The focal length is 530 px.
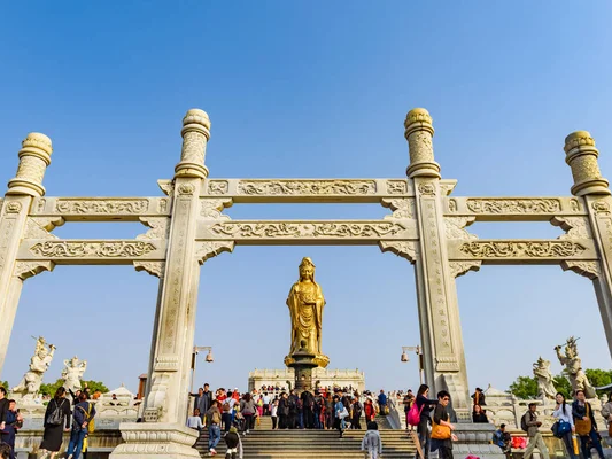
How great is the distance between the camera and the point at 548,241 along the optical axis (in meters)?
9.88

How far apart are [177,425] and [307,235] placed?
3995 millimetres

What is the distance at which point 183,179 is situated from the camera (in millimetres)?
10500

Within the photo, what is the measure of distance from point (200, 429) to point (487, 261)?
21.7ft

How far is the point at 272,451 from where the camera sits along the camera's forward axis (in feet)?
31.5

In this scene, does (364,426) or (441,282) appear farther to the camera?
(364,426)

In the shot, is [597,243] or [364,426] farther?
[364,426]

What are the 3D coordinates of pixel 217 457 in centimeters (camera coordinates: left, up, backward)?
(154, -397, -916)

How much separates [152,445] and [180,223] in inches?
157

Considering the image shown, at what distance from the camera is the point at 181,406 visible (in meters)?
8.82

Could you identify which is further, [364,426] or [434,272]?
[364,426]

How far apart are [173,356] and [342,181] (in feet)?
15.3

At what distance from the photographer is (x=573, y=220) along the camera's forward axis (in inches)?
399

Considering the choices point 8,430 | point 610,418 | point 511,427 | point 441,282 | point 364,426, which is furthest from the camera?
point 364,426

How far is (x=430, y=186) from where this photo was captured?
10390 millimetres

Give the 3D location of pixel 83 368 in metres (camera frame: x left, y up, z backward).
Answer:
(7.13, -4.47, -16.84)

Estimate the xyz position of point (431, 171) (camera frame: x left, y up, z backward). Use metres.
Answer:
(-2.49, 1.15, -10.44)

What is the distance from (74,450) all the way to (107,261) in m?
3.59

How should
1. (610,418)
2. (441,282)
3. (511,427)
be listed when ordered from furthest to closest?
1. (511,427)
2. (441,282)
3. (610,418)

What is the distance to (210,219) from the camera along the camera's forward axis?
33.4 feet

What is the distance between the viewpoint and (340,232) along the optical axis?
33.0ft

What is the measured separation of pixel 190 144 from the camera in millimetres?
10844

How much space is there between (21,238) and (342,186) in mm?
6270
